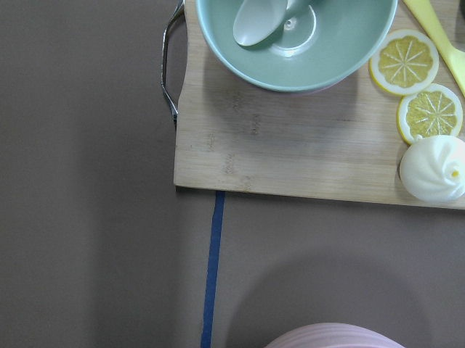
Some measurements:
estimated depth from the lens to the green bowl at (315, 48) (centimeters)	27.8
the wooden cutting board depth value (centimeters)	30.9
